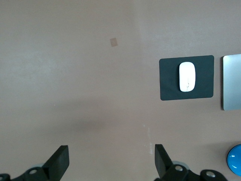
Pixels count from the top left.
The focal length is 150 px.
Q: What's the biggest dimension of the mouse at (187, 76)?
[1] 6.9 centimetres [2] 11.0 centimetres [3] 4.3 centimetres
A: 2
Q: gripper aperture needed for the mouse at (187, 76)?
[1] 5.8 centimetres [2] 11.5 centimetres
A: 1
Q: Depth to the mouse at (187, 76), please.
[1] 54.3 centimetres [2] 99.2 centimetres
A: 1
